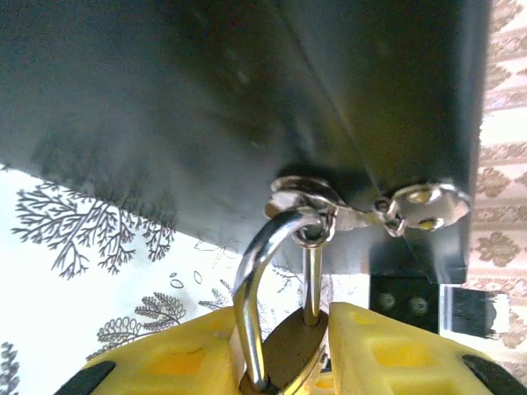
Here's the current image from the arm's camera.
Taken left-right from the claw, the thin silvery shackle @ [255, 274] is located 7 mm left.
The box @ [216, 91] lies to the gripper's left.
From the fingertips, the distance to the clasp @ [349, 208] comes to 37 mm.
Distance from the fingertips to the padlock @ [288, 369]: 14 mm.
